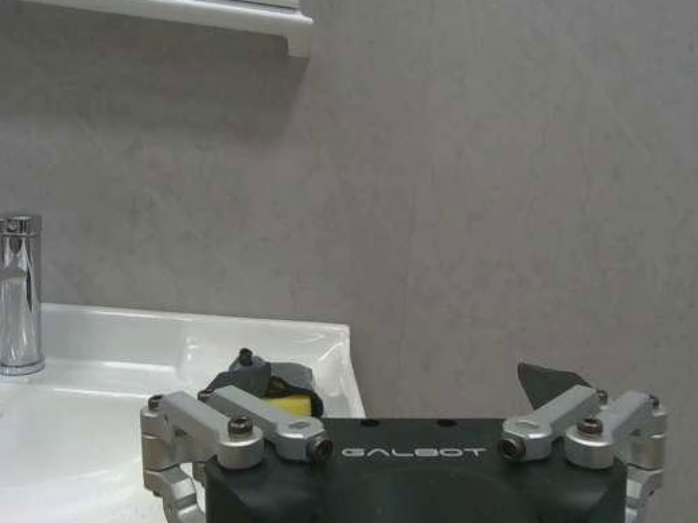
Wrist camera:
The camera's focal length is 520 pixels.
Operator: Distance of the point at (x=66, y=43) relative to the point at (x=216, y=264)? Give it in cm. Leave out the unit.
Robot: 34.7
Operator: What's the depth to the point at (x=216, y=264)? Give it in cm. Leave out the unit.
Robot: 73.0
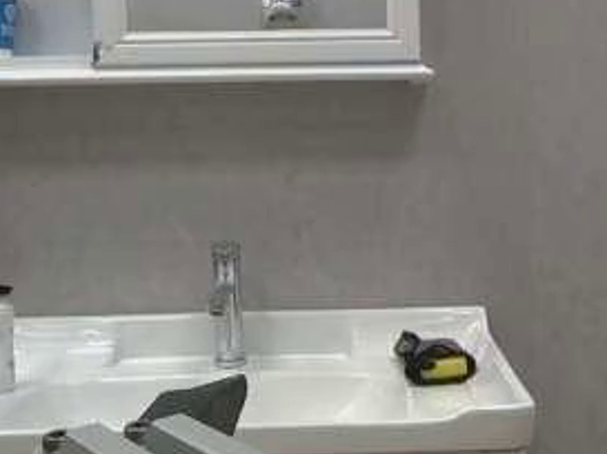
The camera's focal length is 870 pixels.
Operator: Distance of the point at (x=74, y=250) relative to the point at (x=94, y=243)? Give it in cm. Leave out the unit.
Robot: 3.4
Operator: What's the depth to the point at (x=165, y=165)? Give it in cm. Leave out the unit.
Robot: 143.7
